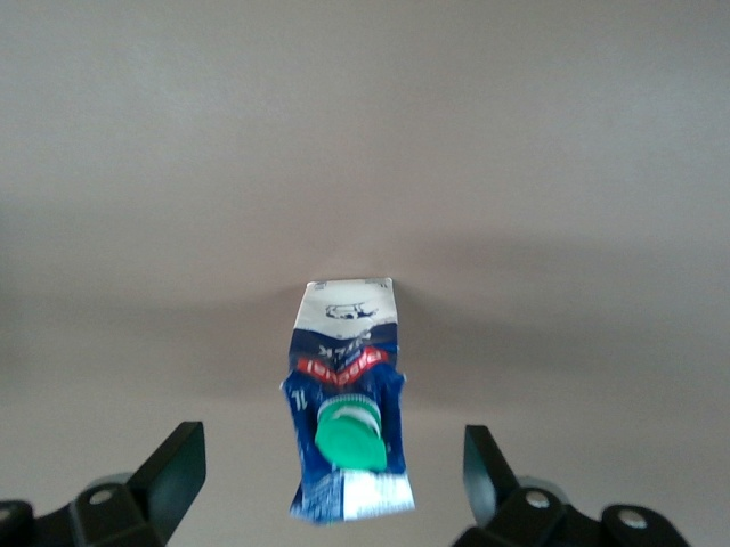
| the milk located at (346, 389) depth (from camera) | 23 cm |
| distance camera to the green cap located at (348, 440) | 21 cm |
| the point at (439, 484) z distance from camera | 44 cm |
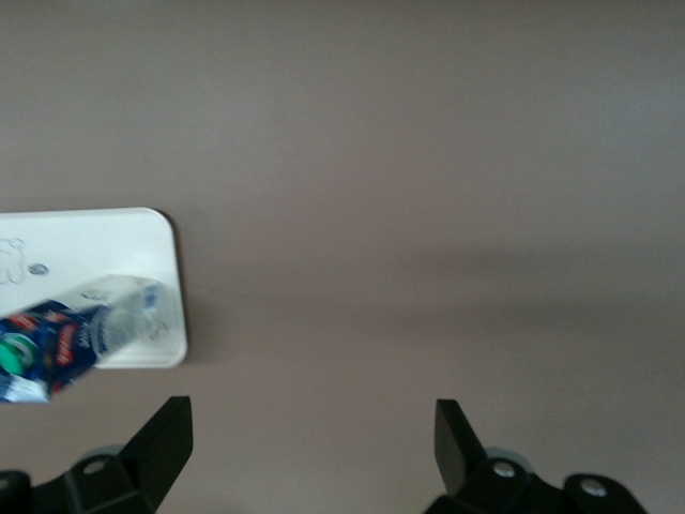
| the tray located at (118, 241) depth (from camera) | 55 cm |
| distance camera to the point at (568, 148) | 49 cm |
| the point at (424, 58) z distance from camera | 49 cm |
